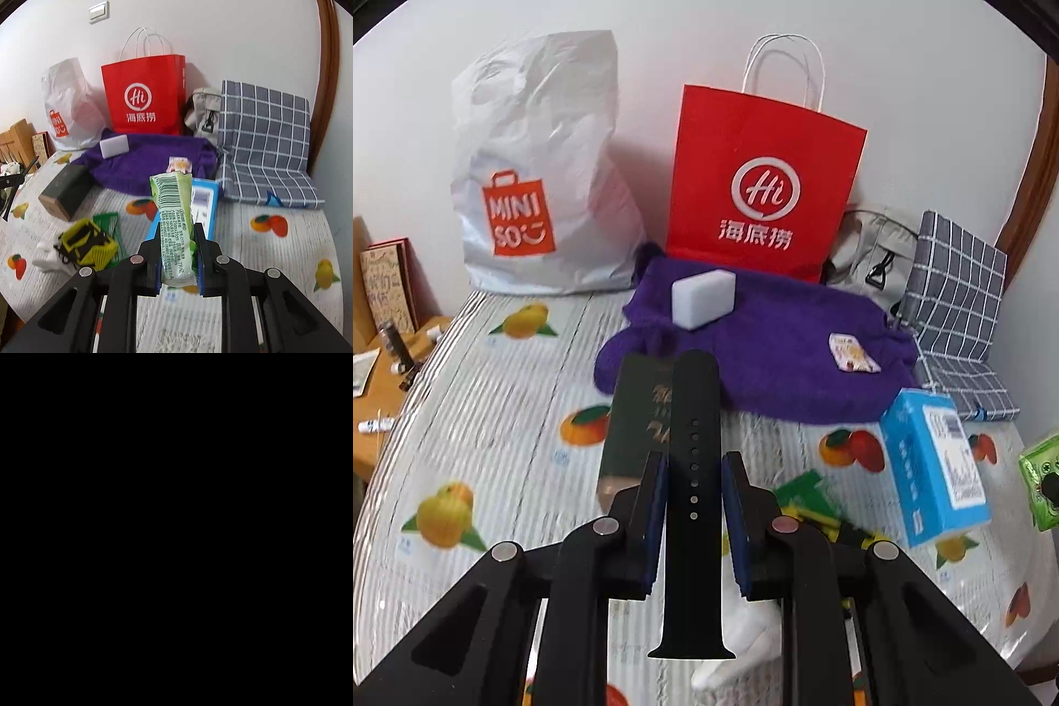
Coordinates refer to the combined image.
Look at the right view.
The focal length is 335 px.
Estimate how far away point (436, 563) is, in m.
0.175
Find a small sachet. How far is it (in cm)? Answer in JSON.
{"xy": [853, 353], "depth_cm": 39.7}
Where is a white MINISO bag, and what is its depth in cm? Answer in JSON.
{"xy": [535, 180], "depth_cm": 25.6}
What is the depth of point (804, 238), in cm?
39.9
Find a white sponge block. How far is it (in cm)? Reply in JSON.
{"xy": [702, 299], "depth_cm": 36.1}
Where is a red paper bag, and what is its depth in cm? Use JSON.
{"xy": [764, 180], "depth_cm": 34.4}
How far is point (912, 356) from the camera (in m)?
0.369
